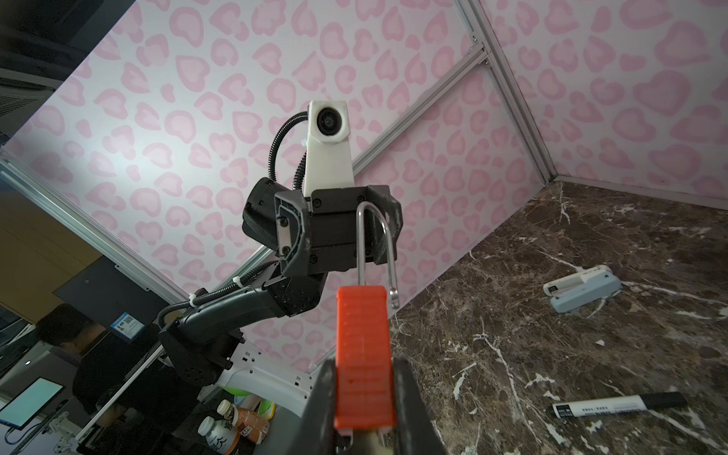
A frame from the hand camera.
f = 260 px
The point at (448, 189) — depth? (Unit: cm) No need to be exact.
Approx. 76 cm
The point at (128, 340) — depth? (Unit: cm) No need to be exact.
Approx. 76 cm
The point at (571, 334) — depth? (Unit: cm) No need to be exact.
Approx. 43 cm
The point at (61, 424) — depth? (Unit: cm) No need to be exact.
Approx. 211 cm
